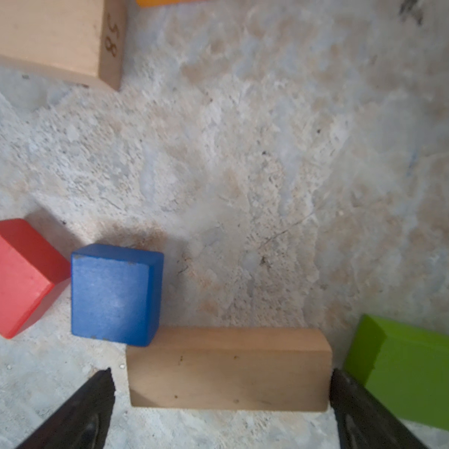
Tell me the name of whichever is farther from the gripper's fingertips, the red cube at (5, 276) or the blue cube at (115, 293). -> the red cube
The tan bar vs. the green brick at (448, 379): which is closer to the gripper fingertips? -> the tan bar
